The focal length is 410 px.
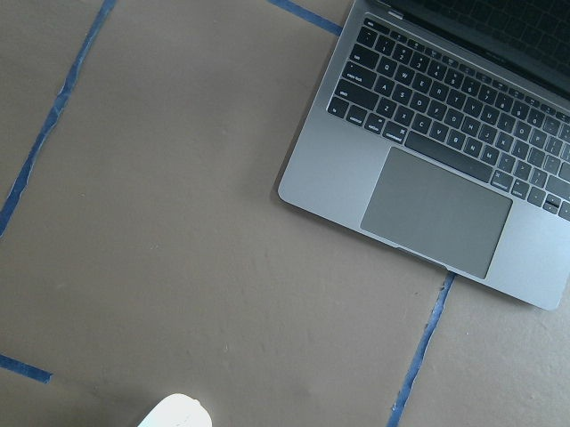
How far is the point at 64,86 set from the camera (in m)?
0.366

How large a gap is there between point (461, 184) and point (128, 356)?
35.0cm

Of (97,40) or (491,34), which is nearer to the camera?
(97,40)

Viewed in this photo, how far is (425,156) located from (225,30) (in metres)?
0.224

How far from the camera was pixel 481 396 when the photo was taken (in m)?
0.409

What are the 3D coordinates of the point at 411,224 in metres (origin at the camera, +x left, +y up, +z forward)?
(-0.122, -0.008, 0.399)

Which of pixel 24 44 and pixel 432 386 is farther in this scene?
pixel 432 386

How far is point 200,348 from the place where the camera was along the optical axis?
375 mm

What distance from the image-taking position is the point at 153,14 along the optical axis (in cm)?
37.8

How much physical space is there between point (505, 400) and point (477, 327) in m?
0.079

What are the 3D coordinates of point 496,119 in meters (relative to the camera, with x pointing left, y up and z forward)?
(-0.210, 0.096, 0.413)

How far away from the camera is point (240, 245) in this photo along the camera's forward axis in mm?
382

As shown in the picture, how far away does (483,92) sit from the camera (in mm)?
412

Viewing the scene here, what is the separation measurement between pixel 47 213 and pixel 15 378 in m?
0.145

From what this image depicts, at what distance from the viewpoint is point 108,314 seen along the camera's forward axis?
0.365 metres

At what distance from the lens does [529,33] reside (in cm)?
41.4

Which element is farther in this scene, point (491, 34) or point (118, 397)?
point (491, 34)

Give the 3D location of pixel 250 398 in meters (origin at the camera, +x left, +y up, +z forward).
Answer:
(0.032, -0.167, 0.379)

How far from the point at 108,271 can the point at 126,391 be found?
10.7 centimetres

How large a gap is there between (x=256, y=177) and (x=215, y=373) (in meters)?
0.183

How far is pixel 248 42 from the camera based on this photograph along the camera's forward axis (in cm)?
38.9
